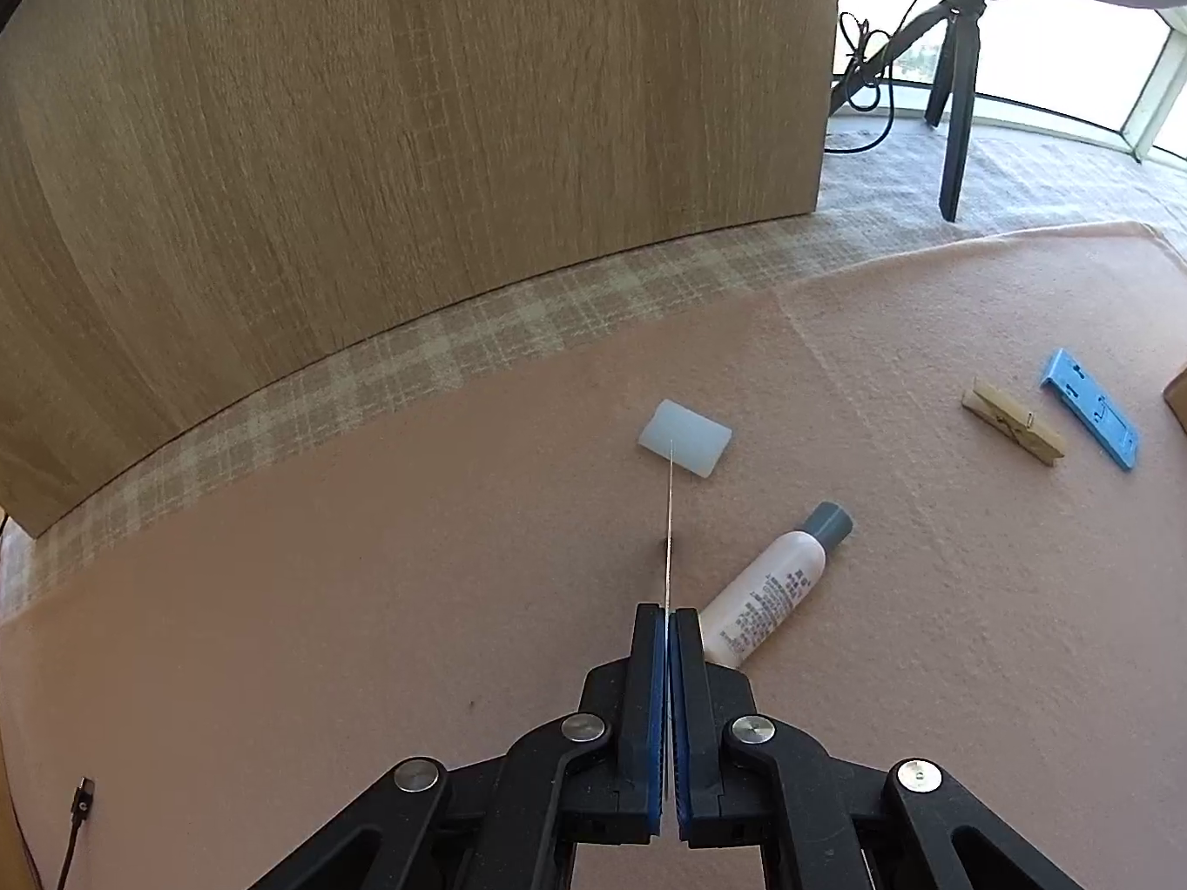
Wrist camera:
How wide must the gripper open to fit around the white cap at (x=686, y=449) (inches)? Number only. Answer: 0.8
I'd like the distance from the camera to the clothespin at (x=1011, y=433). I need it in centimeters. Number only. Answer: 21.7
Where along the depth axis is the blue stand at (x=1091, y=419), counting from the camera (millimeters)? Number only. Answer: 225
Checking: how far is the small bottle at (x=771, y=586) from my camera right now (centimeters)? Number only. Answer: 16.3
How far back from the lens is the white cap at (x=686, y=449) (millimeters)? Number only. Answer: 192
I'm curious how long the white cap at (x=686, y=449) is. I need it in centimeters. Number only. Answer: 2.9
